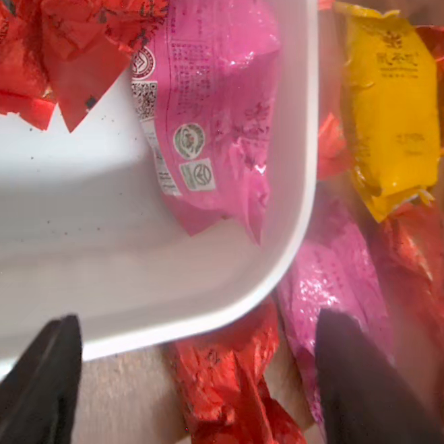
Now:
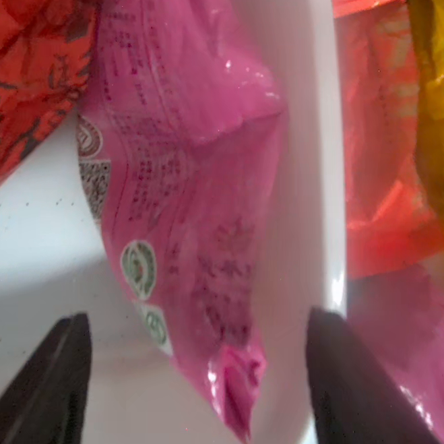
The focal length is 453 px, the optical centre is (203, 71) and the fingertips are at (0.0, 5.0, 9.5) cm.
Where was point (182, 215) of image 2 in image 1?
[219, 105]
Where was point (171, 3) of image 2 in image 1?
out of view
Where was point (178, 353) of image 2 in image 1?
[219, 184]
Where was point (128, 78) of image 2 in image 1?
[193, 16]
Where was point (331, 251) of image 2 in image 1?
[309, 125]
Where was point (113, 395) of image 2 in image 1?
[135, 262]
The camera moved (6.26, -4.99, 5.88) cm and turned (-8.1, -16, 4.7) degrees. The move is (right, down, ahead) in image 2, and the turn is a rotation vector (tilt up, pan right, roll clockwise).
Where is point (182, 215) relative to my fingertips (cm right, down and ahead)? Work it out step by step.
Same point in image 1: (219, 105)
Lens distortion: small
Without the rotation = (219, 105) rotated by (8.1, 16, -4.7) degrees = (351, 34)
Disparity in y = 34 − 215 = -181 px
Pixels from centre = 34 − 71 = -37 px
Depth = (focal length × move down − pixels from centre × move ahead) / disparity = (453 × (-4.99) − (-37) × 5.88) / (-181) = (-2260.47 − (-217.56)) / (-181) = -2042.91 / (-181) = 11.3 cm
Right of the camera ≈ -0.5 cm
Down from the camera ≈ 3.4 cm
Offset = (right, down, depth) − fingertips = (-0.5, 3.4, 11.3) − (0.0, 5.0, 9.5) = (-0.5, -1.6, 1.8) cm
Would closing now pinch that exact spot? no
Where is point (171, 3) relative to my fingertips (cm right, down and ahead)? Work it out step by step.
Same point in image 1: out of view, so can't triangulate
Estimated depth ≈ 10.4 cm
Right of the camera = (x − centre x) × depth / focal length = (171 − 203) × 10.4 / 453 = -0.7 cm
Down from the camera = (y − centre y) × depth / focal length = (3 − 71) × 10.4 / 453 = -1.6 cm
Offset = (right, down, depth) − fingertips = (-0.7, -1.6, 10.4) − (0.0, 5.0, 9.5) = (-0.7, -6.6, 0.9) cm
Would closing now pinch that exact spot? no
